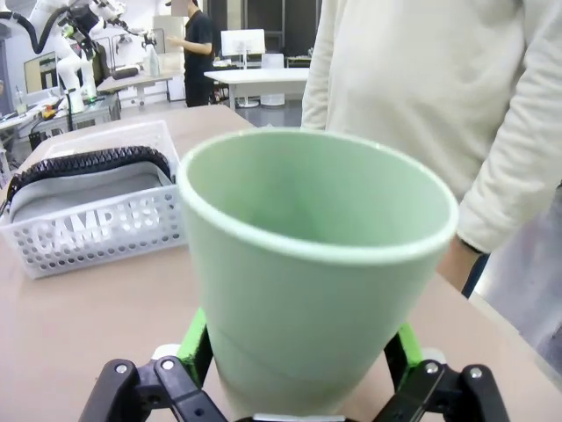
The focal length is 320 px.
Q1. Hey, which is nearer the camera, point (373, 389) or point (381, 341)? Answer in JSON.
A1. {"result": "point (381, 341)"}

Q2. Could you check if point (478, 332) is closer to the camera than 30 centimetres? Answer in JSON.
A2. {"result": true}

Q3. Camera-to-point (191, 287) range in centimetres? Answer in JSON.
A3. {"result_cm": 27.9}

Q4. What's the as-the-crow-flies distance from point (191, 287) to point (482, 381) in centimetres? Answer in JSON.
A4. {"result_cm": 24.9}

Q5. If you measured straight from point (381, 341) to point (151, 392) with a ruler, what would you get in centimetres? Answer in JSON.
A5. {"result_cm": 7.6}

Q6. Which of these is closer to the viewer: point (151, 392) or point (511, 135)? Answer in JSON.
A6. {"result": "point (151, 392)"}

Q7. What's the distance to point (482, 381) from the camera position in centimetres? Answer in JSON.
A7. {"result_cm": 7.8}

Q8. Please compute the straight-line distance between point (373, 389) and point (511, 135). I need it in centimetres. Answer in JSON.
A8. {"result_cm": 28.5}

